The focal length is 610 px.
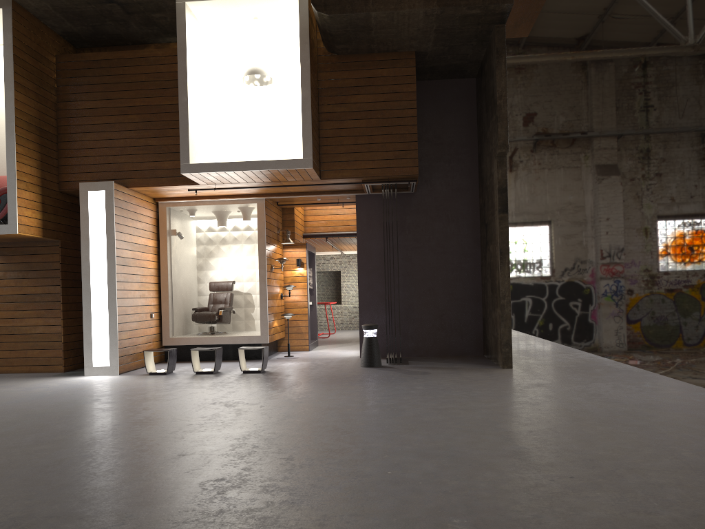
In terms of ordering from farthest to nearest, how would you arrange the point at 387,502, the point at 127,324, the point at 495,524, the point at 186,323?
the point at 186,323 → the point at 127,324 → the point at 387,502 → the point at 495,524

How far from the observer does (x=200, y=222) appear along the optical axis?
13081 mm

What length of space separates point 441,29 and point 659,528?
7.96m

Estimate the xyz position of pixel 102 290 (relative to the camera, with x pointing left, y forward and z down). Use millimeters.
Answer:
(3983, 9706, -74)

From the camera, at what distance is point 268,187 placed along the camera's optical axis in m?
10.1

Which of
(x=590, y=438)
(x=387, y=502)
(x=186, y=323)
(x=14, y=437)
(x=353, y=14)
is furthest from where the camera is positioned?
(x=186, y=323)

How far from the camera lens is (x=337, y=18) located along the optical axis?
339 inches

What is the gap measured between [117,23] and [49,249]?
3.90 metres

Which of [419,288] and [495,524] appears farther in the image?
[419,288]

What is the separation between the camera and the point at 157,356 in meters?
11.3

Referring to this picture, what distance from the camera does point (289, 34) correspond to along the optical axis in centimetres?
1037

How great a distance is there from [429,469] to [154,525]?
1761mm

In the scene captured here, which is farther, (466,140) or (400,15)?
(466,140)

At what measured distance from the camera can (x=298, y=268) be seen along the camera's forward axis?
1298 cm

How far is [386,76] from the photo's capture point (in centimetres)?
986

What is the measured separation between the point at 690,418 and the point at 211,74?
8785mm

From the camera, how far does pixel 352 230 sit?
14.3m

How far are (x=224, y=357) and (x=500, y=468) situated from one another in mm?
8262

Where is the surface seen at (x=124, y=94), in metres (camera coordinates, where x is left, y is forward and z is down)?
(3.81, 10.18, -3.35)

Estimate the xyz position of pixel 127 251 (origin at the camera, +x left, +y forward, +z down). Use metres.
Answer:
(3.74, 10.11, -0.72)

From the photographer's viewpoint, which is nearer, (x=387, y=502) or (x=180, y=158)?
(x=387, y=502)

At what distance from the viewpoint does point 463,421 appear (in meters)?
5.51

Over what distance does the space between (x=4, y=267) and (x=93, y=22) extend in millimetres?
4344
